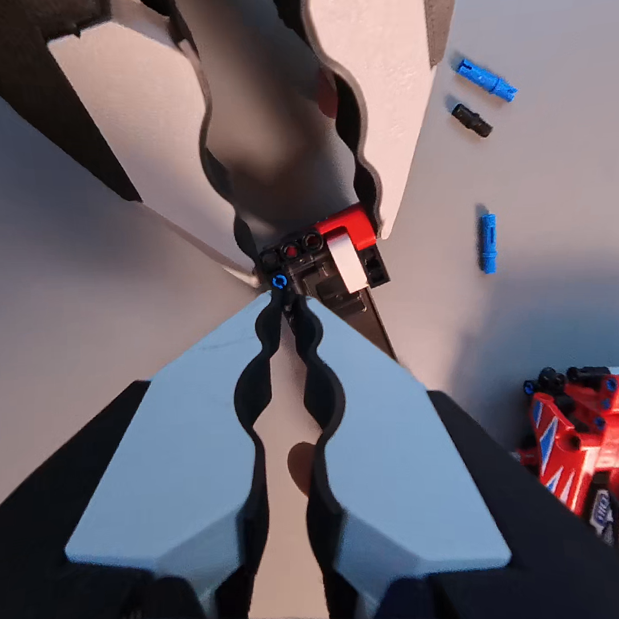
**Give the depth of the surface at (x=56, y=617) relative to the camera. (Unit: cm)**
About 5.3cm.

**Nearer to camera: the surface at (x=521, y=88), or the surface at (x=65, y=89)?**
The surface at (x=65, y=89).

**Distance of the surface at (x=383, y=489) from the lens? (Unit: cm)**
About 7.2cm.

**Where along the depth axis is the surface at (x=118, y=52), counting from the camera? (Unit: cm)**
About 9.2cm.

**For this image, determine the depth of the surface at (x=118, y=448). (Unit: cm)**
About 7.7cm.

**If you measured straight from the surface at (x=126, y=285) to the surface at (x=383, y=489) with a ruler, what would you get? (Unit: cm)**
About 14.0cm.

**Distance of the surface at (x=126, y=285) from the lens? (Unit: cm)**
About 17.8cm.

